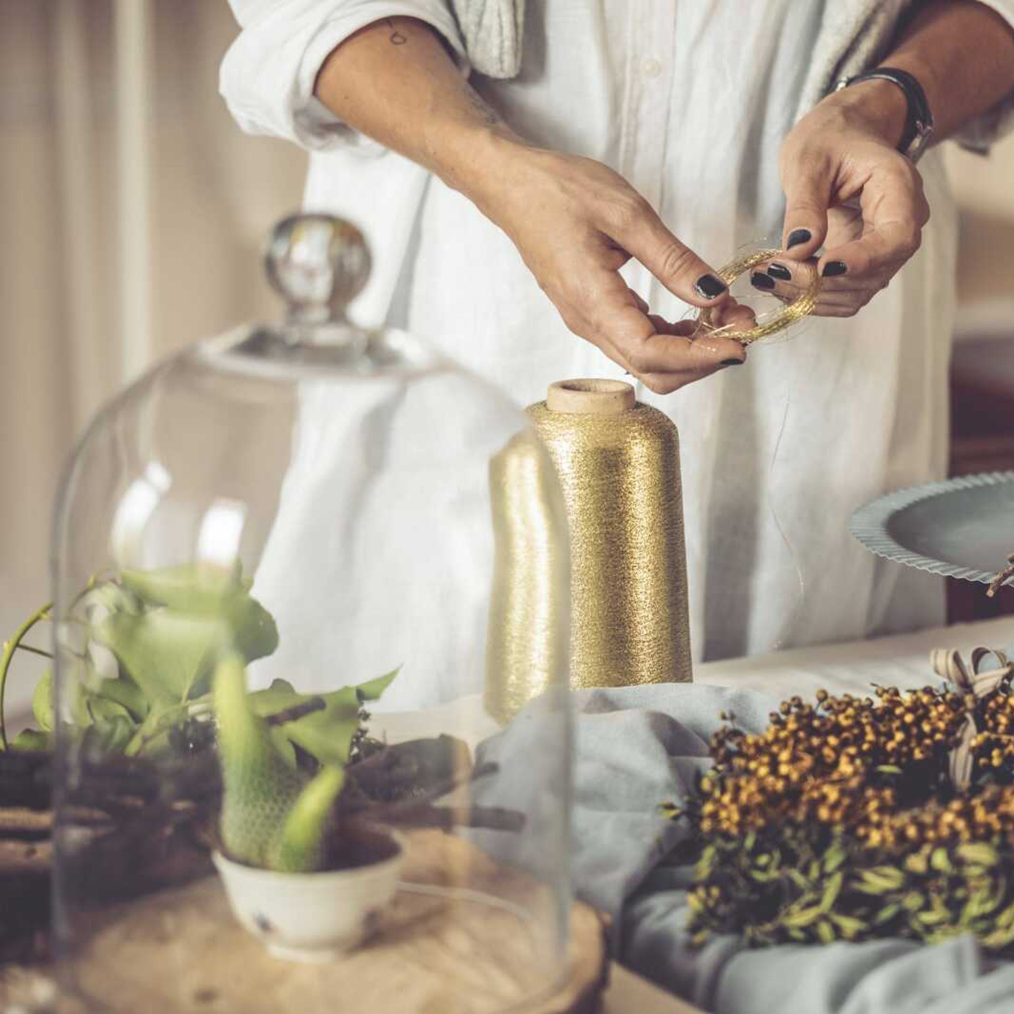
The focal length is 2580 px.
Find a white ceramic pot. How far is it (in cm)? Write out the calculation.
Pixel: (311, 905)
Edges: (233, 909), (394, 897)
Apparent size = sqrt((394 - 233)^2 + (909 - 897)^2) = 161 px
Actual size ≈ 7.1 cm
Distance = focal length * actual size / apparent size = 2580 * 7.1 / 161 = 113.8 cm
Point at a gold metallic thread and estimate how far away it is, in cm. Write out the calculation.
Pixel: (617, 543)
Edges: (605, 382), (630, 683)
Apparent size = sqrt((630 - 605)^2 + (683 - 382)^2) = 302 px
Actual size ≈ 17.1 cm
Distance = focal length * actual size / apparent size = 2580 * 17.1 / 302 = 146.1 cm
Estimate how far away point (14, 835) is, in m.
1.263
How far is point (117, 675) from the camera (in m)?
1.251
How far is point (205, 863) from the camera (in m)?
1.178
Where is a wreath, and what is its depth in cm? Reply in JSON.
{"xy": [982, 814], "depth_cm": 119.3}
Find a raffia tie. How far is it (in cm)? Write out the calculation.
Pixel: (973, 692)
Edges: (961, 789), (973, 648)
Apparent size = sqrt((973 - 961)^2 + (789 - 648)^2) = 142 px
Actual size ≈ 7.1 cm
Distance = focal length * actual size / apparent size = 2580 * 7.1 / 142 = 129.0 cm
